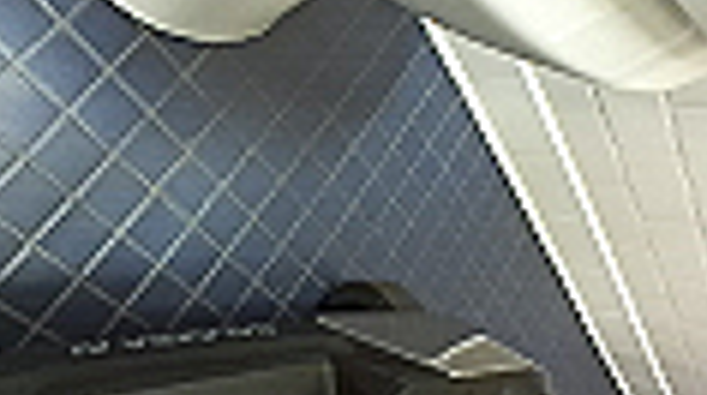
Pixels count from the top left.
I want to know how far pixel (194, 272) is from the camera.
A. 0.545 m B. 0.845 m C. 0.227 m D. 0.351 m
A. 0.545 m
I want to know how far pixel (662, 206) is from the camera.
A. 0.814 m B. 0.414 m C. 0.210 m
A. 0.814 m
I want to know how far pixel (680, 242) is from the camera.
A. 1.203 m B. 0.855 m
B. 0.855 m
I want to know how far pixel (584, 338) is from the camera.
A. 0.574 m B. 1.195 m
B. 1.195 m
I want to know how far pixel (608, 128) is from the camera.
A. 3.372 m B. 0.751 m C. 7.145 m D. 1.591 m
B. 0.751 m
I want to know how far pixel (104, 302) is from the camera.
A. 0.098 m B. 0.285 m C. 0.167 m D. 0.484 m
D. 0.484 m
